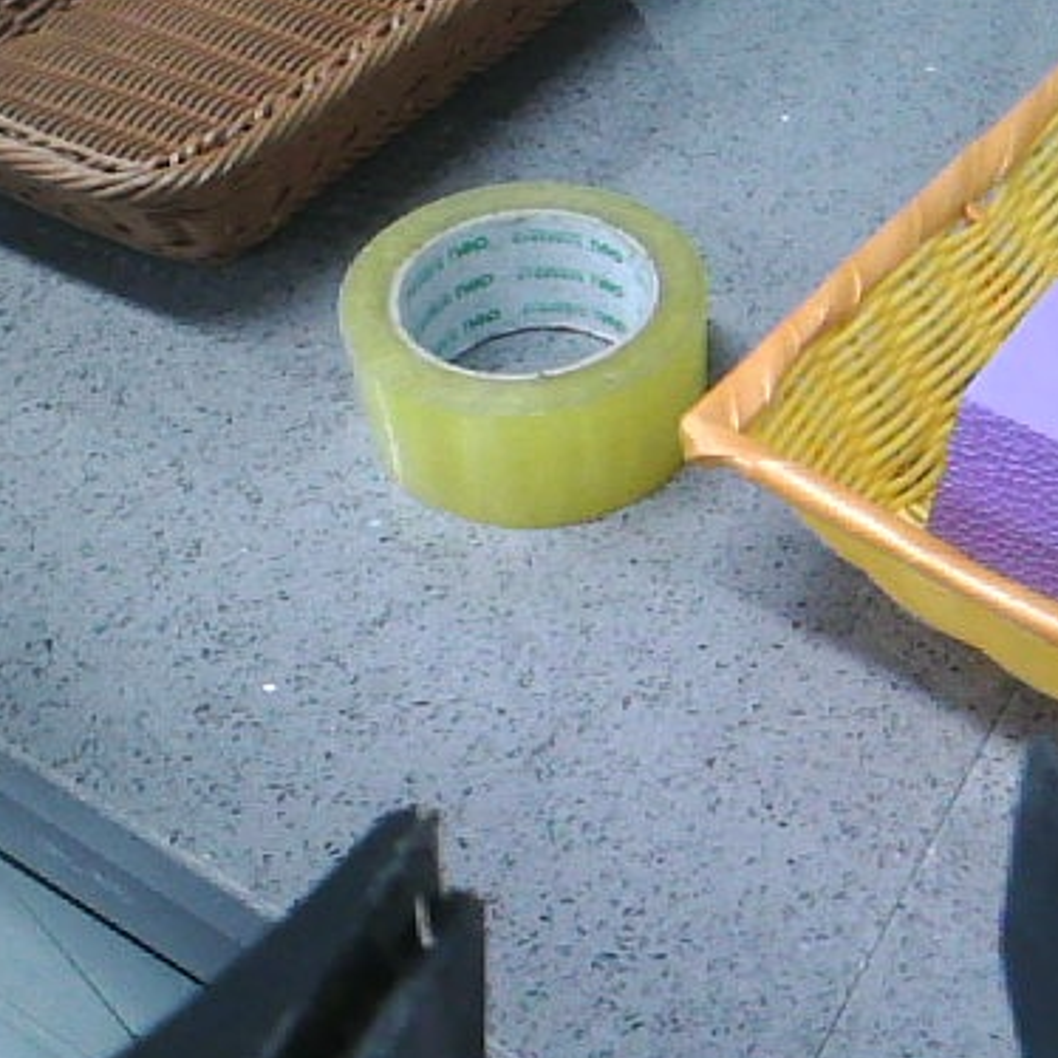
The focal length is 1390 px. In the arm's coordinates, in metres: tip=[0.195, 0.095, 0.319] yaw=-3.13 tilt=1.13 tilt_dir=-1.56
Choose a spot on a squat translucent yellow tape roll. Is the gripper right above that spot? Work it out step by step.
Squat translucent yellow tape roll: pixel (524, 323)
Spot straight below the gripper: below the picture
Error right in the picture: about -0.071 m
Error up in the picture: about 0.327 m
Picture right, in the arm's axes = (cos(yaw), sin(yaw)) = (cos(-3.13), sin(-3.13)) = (-1.000, -0.012)
Picture up, in the arm's axes = (-sin(yaw), cos(yaw)) = (0.012, -1.000)
Move = error right * picture right + error up * picture up = -0.071 * (-1.000, -0.012) + 0.327 * (0.012, -1.000) = (0.075, -0.326) m
Target = tip + move = (0.195, 0.095) + (0.075, -0.326) = (0.270, -0.231) m
Length of the move = sqrt(0.075^2 + (-0.326)^2) = 0.335 m
Lined up (within 0.02 m)? 0.335 >= 0.02, so no
